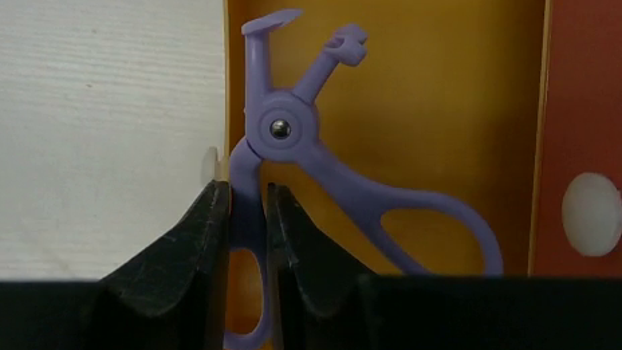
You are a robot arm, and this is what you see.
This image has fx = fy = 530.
Q: To get my fingers lined up with the round white knob at (593,211), which way and how far do I move sideways?
A: It comes to 8.8 cm to the right.
Q: Work out how far the gripper fingertips are from the yellow tray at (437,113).
A: It measures 12.9 cm.
